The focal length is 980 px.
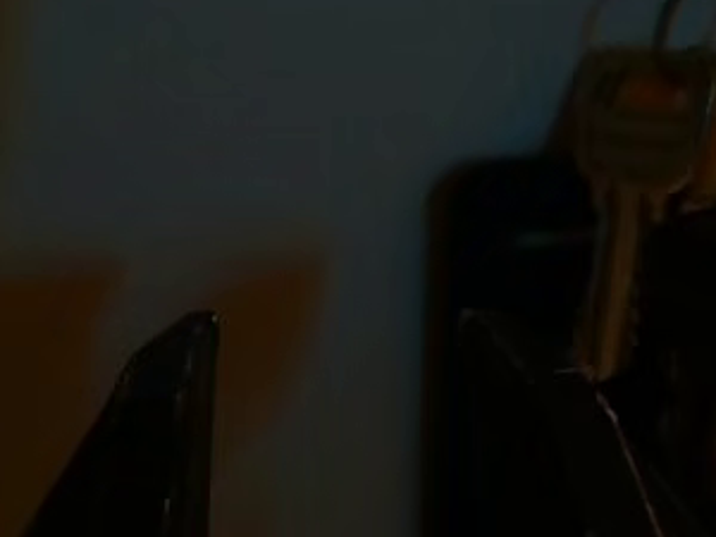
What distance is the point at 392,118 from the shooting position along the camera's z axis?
5.21 inches

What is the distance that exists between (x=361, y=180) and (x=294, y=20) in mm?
26

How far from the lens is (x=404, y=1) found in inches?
4.83

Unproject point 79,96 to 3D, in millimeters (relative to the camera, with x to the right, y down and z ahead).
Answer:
(-34, -21, 119)

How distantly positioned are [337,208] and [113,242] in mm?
31

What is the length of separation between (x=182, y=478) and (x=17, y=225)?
59 millimetres

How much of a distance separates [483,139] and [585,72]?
0.64 inches

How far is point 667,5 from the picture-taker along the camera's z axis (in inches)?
5.16

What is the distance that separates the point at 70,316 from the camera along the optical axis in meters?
0.136

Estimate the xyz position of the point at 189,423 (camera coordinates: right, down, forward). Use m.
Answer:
(-0.015, 0.014, 0.088)

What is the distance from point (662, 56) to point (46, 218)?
0.277 feet

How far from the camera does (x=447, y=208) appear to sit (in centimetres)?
14.3

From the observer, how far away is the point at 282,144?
0.131 meters

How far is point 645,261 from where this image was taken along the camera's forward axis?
135 mm

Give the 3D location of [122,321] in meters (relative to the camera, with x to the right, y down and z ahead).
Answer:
(-0.033, 0.007, 0.139)

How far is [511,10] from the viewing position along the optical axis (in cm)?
12.7

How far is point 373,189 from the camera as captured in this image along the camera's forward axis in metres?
0.138

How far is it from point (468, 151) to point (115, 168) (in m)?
0.049
